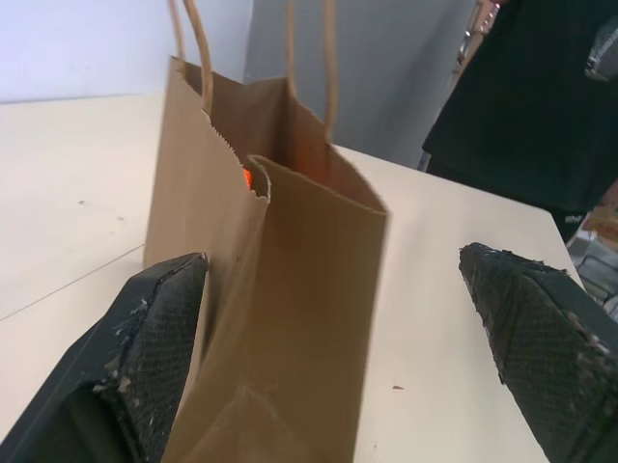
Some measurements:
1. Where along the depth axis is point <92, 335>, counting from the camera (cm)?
6.3
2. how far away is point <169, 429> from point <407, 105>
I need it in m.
0.931
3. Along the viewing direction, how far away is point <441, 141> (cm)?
81.3
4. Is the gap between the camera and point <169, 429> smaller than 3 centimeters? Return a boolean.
false
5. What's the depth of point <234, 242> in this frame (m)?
0.094
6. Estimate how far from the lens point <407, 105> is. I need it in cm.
90.0
